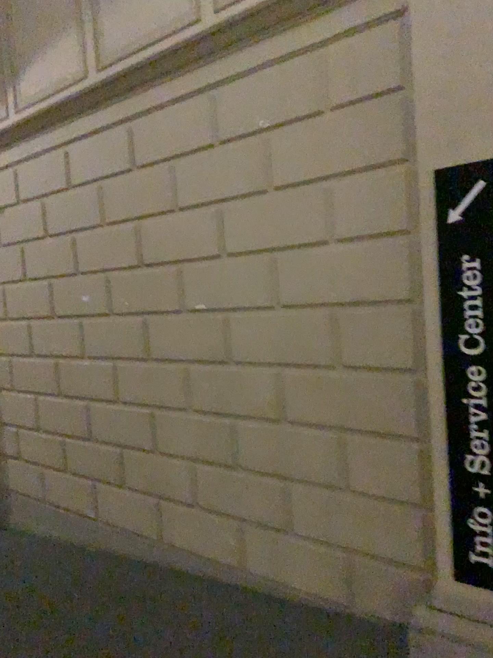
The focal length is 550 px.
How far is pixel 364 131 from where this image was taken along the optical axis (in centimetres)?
228

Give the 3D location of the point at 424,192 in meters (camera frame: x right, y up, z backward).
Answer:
(0.70, 0.50, -2.13)

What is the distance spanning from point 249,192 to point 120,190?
1.02m

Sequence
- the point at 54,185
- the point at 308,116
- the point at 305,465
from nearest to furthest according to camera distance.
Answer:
the point at 308,116 < the point at 305,465 < the point at 54,185

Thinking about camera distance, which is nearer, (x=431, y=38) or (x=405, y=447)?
(x=431, y=38)

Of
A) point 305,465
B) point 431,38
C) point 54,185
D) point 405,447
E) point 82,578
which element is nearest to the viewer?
point 431,38

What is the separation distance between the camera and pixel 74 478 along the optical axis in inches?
154

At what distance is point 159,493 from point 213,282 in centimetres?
137

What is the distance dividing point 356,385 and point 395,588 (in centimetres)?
88

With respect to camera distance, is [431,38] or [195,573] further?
[195,573]

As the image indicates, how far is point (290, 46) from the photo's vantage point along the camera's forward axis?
97.9 inches

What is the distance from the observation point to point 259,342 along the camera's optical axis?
2.72 m

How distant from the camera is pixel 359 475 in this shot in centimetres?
242

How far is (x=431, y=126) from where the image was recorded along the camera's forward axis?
6.36ft

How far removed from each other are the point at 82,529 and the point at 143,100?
2915 mm

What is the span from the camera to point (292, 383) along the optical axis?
2.62 metres

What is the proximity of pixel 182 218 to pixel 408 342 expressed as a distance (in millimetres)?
1430

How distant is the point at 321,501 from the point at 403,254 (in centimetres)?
120

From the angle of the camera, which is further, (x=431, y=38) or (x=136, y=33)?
(x=136, y=33)

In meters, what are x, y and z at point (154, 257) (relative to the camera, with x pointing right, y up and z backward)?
(-0.53, 0.38, -3.17)

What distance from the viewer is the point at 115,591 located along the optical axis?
10.2ft

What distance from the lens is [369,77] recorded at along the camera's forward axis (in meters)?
2.25

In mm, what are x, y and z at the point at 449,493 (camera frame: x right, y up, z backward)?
(751, -632, -2008)
